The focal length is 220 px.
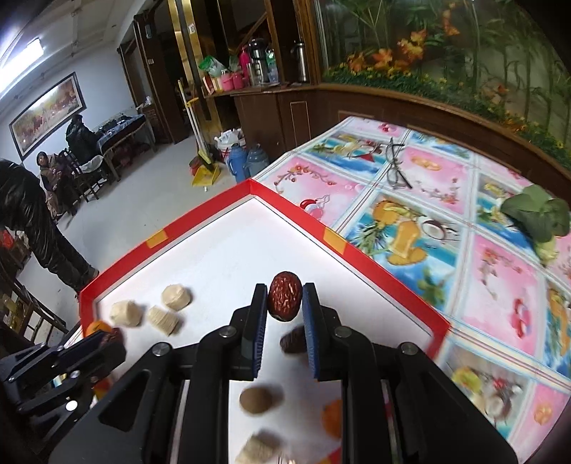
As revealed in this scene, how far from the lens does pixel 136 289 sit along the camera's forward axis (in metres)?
0.19

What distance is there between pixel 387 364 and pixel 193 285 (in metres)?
0.18

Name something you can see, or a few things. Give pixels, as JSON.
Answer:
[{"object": "leafy green vegetable", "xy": [539, 214]}]

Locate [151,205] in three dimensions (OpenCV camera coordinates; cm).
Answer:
(-121.5, -27.5, 176.7)

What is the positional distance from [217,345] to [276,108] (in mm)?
1322

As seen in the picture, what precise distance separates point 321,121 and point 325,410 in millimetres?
1344

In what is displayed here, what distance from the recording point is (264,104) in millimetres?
1164

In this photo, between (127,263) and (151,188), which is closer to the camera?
(127,263)

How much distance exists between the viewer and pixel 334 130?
0.39m

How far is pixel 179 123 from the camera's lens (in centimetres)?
283.8

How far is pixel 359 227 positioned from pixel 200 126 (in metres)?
2.05

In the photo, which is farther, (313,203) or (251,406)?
(313,203)

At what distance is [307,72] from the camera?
3.438 feet

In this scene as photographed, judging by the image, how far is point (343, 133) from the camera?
38.1 cm

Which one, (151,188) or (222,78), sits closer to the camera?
(222,78)

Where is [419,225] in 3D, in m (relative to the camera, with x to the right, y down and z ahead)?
(0.153, -0.011, 0.213)

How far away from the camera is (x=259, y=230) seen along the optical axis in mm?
229

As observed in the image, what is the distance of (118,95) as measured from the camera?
107.03 inches
